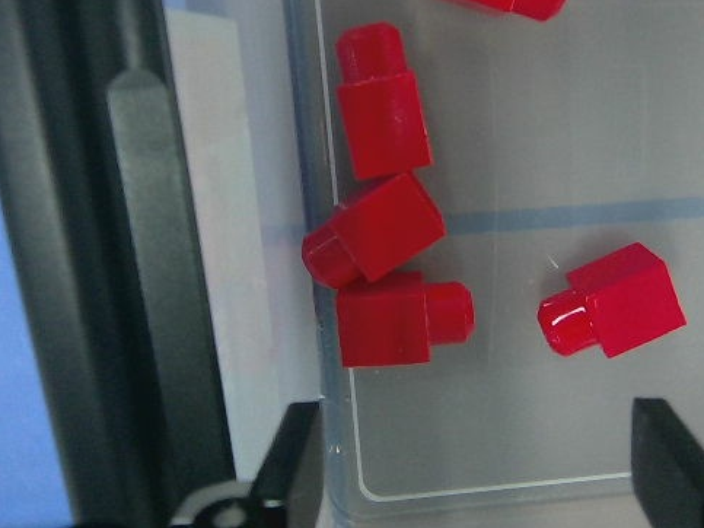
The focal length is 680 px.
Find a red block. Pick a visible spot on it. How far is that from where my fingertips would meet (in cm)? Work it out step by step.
Where the fingertips would meet: at (474, 429), depth ≈ 16.0 cm
Red block: at (617, 307), depth ≈ 28.7 cm
Ahead = object depth − fingertip depth = 28.7 − 16.0 = 12.7 cm
Right of the fingertips ≈ 7.0 cm
Down from the fingertips ≈ -0.6 cm
Straight-line distance = √(ahead² + right² + down²) = √(12.7² + 7.0² + (-0.6)²) = 14.5 cm
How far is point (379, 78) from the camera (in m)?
0.261
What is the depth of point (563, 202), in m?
0.312
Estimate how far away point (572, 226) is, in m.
0.314
